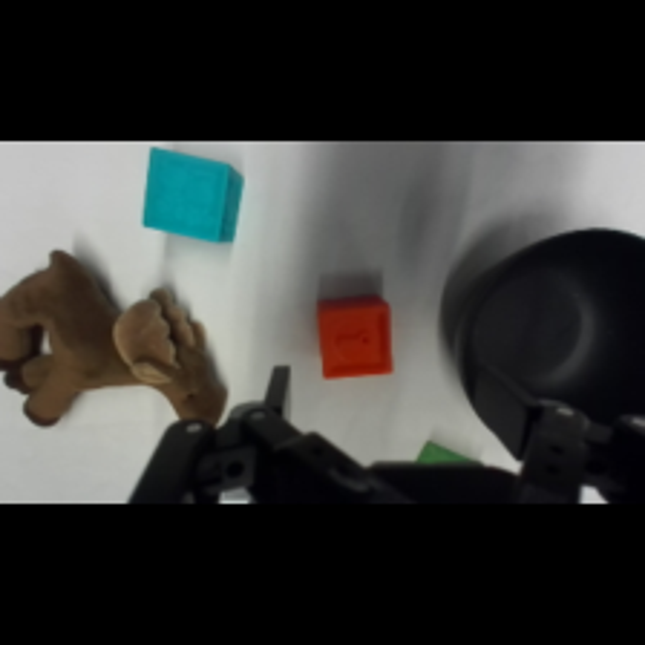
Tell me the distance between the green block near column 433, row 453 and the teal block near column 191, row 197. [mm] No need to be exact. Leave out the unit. 315
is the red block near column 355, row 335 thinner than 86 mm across Yes
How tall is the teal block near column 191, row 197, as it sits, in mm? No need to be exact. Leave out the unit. 48
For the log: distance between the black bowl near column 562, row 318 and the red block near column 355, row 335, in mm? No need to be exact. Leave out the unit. 202
